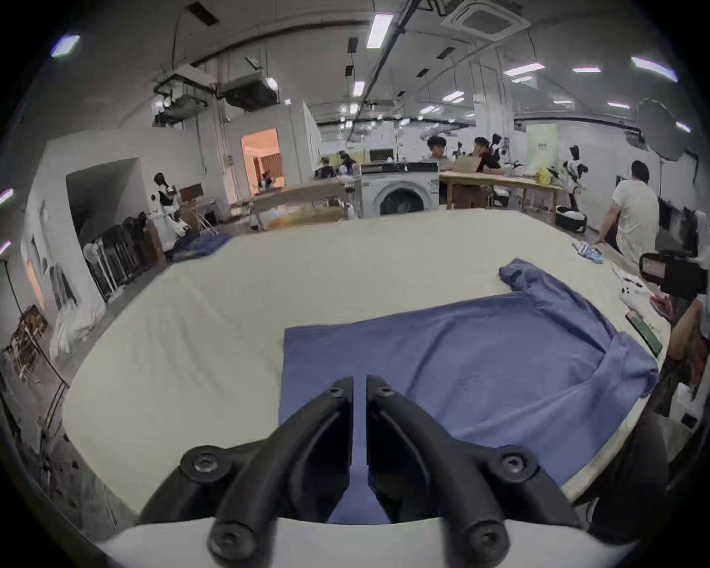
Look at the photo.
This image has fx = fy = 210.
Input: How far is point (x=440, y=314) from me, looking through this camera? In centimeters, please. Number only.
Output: 34.0
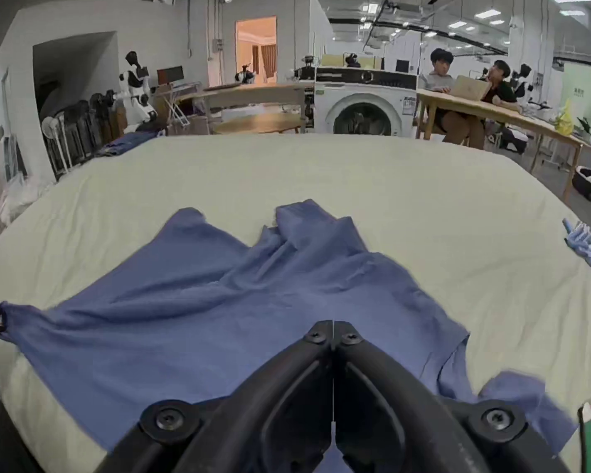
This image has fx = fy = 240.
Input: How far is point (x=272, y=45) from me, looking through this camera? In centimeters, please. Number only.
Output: 465.7
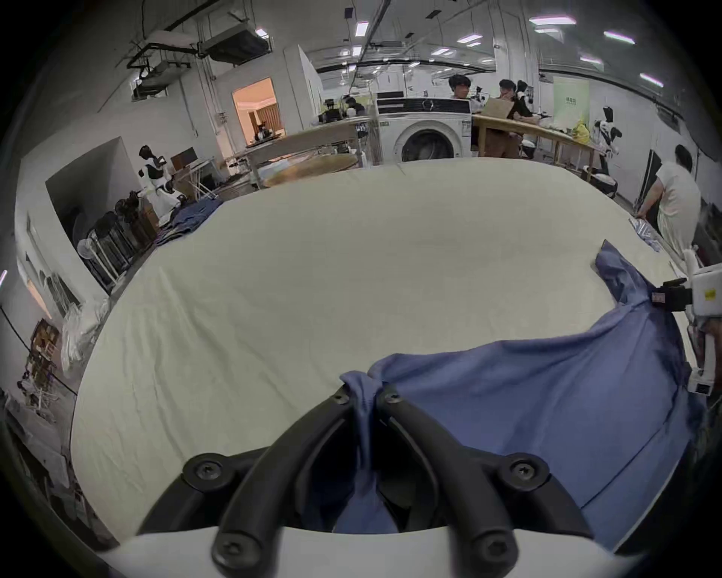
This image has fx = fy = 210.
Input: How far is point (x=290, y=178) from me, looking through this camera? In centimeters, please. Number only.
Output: 131.6
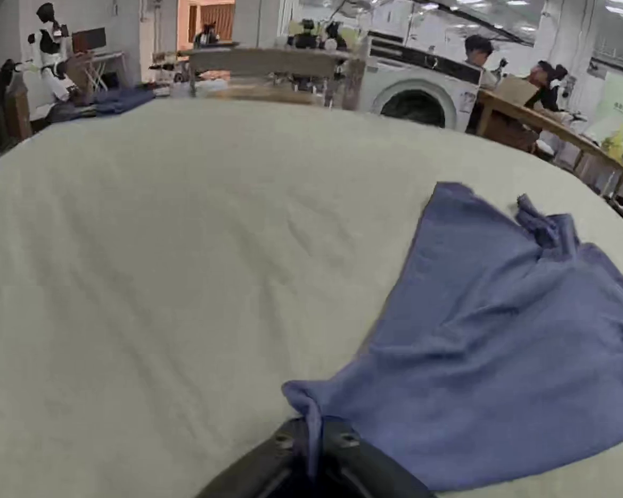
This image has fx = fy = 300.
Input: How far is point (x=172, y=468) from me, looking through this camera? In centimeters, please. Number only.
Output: 12.7
